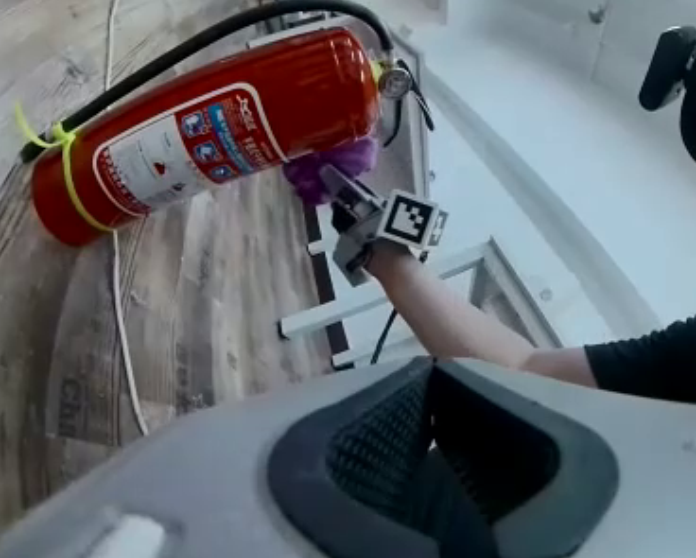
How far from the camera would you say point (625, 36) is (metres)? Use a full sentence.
The distance between the lens and point (625, 36) is 1.156m.
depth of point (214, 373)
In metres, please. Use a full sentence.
The depth of point (214, 373) is 0.541m.
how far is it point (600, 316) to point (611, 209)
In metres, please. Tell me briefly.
Straight-line distance, point (600, 316) to point (611, 209): 0.667m.
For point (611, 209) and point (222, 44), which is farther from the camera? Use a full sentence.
Between point (611, 209) and point (222, 44), the object deeper in the scene is point (611, 209).
